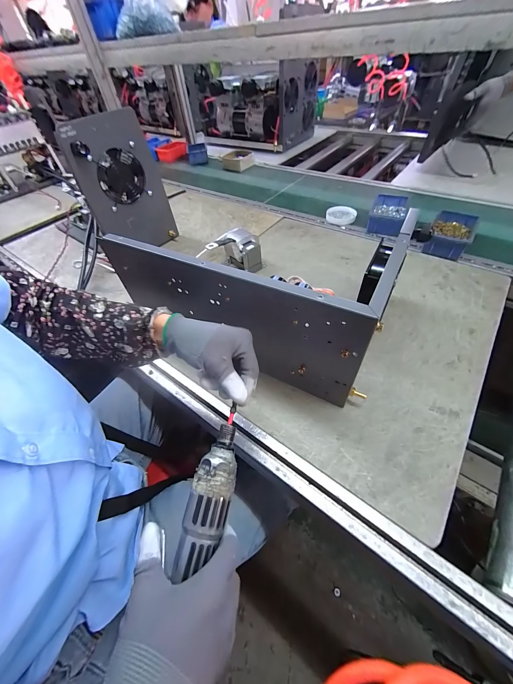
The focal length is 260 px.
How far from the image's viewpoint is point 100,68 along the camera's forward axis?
0.946 m

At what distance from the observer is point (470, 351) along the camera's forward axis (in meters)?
0.466

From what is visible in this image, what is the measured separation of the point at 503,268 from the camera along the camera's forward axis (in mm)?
605

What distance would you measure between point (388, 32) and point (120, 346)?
0.747 m

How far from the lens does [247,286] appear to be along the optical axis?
1.064 ft

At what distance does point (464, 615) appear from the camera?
10.44 inches

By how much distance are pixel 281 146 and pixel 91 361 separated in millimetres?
1272

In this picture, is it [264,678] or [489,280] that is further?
[264,678]

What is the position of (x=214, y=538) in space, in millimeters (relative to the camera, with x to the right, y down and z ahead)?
(-39, 181, 240)

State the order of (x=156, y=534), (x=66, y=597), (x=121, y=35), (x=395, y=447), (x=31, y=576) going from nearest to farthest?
(x=31, y=576)
(x=156, y=534)
(x=66, y=597)
(x=395, y=447)
(x=121, y=35)

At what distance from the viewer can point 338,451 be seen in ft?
1.232

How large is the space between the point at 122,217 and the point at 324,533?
1159 mm

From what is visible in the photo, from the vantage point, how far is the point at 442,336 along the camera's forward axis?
49.2 cm

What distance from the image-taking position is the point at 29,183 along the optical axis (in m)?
1.249

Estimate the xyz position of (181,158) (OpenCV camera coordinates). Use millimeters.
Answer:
(-380, -925, 1316)

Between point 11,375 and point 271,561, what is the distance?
99.3 cm

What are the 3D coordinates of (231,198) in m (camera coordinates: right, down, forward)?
(-0.092, -0.533, 0.970)

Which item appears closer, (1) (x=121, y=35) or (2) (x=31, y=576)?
(2) (x=31, y=576)

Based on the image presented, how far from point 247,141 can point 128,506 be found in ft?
5.124

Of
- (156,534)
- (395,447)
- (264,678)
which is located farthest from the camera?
(264,678)

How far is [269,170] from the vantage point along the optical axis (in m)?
1.116

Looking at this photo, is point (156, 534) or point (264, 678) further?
point (264, 678)

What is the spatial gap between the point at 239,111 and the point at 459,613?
174.8 centimetres
